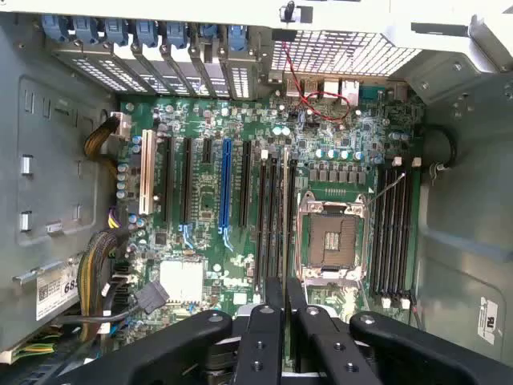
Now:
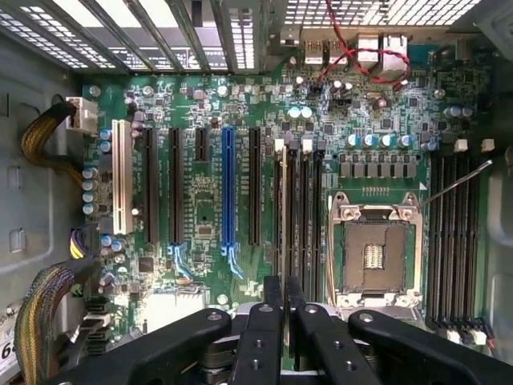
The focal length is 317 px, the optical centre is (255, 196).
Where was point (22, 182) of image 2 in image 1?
[81, 172]
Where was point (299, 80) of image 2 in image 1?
[281, 107]
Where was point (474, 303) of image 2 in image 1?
[404, 279]
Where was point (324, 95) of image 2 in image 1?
[300, 118]
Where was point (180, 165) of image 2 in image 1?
[191, 165]
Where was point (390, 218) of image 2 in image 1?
[345, 213]
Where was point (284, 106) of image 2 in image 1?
[270, 125]
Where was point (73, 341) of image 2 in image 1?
[103, 293]
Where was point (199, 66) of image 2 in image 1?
[208, 93]
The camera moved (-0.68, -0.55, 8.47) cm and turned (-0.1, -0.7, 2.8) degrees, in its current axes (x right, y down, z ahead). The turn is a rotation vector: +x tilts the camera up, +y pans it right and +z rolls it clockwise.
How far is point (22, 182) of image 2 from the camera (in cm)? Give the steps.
In image 1: (81, 172)
Lens distortion: small
Corrected for the turn = (81, 172) rotated by (0.1, 0.7, -2.8) degrees = (85, 180)
Shift in x = 85 - 22 = 63 px
Pixels from centre = 85 - 255 = -170 px
Depth = (focal length * move right - pixels from centre * move ahead) / shift = (317 * (-0.68) - (-170) * 8.47) / 63 = (-215.56 - (-1439.9)) / 63 = 1224.34 / 63 = 19.4 cm
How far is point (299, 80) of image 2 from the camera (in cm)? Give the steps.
In image 1: (281, 107)
Lens distortion: small
Corrected for the turn = (281, 107) rotated by (0.1, 0.7, -2.8) degrees = (281, 105)
Shift in y = 105 - 80 = 25 px
Pixels from centre = 105 - 196 = -91 px
Depth = (focal length * move down - pixels from centre * move ahead) / shift = (317 * (-0.55) - (-91) * 8.47) / 25 = (-174.35 - (-770.77)) / 25 = 596.42 / 25 = 23.9 cm
